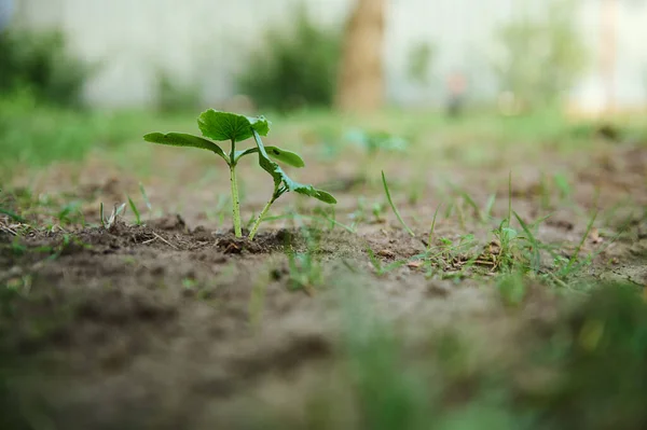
the green leaf @ x=184, y=141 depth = 458 millimeters
camera-to-small sprout @ x=264, y=154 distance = 436 millimeters
the broad green leaf @ x=286, y=179 distance from viewpoint = 436 millimeters
